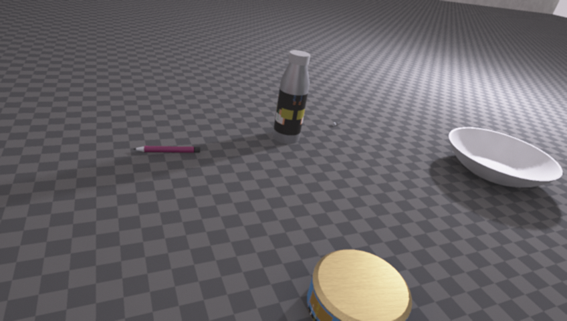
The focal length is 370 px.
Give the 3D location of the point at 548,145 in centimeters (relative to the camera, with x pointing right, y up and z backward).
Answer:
(53.1, 3.0, -74.4)

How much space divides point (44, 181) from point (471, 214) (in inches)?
20.71

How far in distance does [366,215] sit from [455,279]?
0.390 feet

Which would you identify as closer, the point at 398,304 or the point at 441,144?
the point at 398,304

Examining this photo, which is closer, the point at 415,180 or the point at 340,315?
the point at 340,315

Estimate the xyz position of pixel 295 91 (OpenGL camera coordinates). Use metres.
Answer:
(0.018, 0.101, -0.541)

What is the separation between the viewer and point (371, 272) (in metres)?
0.326

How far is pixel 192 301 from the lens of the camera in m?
0.315

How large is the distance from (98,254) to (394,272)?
270 mm

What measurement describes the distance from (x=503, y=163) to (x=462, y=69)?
26.72 inches

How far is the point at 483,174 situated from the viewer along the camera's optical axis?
55.0 centimetres

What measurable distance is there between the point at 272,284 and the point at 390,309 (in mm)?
107

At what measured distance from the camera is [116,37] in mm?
943

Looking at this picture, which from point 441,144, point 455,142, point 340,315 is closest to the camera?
point 340,315

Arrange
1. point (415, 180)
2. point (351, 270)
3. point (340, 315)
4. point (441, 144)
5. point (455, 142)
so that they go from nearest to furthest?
point (340, 315), point (351, 270), point (415, 180), point (455, 142), point (441, 144)

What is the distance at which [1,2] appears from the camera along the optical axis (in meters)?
1.078

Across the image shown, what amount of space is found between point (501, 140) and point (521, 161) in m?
0.050

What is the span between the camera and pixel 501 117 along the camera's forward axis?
0.851 metres

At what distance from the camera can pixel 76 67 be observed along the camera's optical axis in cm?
72.9

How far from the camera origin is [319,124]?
26.22 inches

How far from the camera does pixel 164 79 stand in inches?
29.35

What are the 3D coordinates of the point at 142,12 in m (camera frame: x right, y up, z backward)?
(-0.471, 0.493, -1.237)

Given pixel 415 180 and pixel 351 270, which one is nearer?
pixel 351 270
